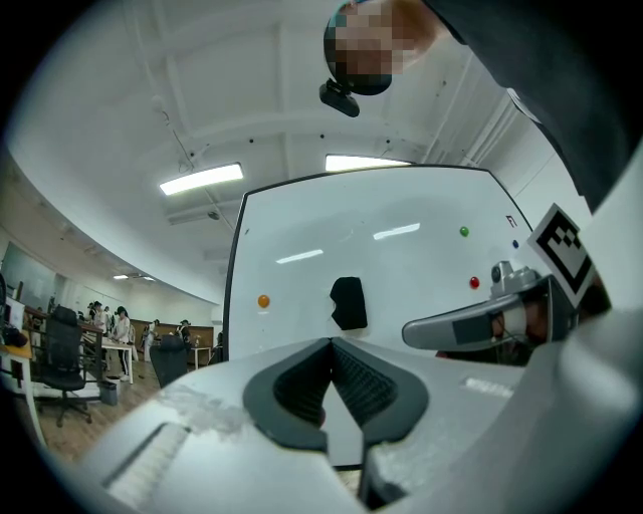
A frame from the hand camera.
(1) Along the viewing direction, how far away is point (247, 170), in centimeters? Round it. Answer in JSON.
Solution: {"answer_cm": 225}
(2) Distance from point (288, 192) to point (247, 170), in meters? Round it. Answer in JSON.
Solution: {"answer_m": 2.45}
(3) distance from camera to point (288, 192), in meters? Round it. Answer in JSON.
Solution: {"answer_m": 0.52}
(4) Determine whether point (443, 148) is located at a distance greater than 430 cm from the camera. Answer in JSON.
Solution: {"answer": false}
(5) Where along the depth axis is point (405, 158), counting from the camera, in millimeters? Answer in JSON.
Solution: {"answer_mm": 2290}
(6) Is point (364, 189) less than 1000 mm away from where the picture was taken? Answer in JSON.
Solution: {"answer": true}
